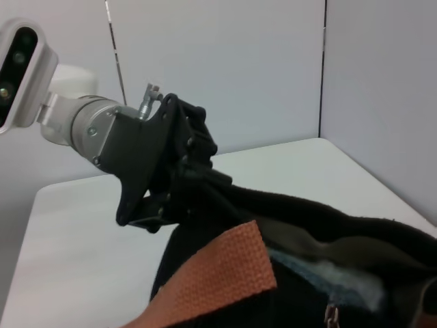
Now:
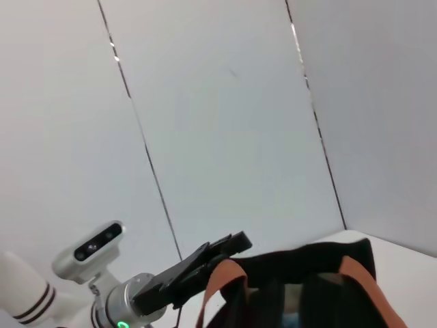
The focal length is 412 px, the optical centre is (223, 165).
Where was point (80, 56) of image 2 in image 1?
out of view
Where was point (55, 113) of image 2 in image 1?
out of view
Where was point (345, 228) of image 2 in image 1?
[319, 135]
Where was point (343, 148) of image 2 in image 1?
[348, 49]
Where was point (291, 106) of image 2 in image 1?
out of view
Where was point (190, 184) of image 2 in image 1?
[157, 54]
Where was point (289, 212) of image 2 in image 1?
[266, 108]
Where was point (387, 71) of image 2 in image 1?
out of view
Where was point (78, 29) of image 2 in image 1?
out of view
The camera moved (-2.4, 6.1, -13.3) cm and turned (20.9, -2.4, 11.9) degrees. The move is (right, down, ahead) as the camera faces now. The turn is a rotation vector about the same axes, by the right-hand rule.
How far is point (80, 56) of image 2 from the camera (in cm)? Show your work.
In image 1: out of view, so can't triangulate
Depth ≈ 82.8 cm
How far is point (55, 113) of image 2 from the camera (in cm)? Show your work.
In image 1: out of view, so can't triangulate
Depth ≈ 82.5 cm
